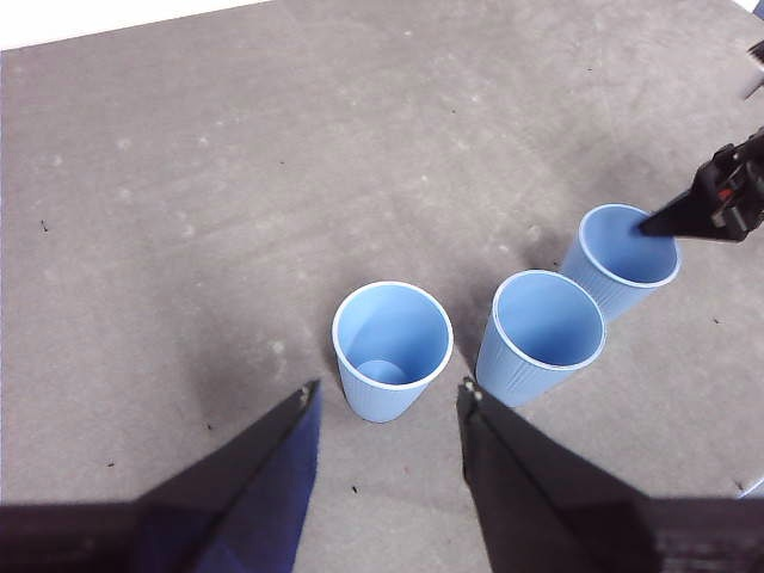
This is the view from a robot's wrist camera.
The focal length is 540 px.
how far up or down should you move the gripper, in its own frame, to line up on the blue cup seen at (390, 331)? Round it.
down by 12 cm
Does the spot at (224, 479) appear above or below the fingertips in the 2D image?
below
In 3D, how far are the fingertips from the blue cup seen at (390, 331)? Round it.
~32 cm
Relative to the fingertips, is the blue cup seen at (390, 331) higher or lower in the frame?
higher
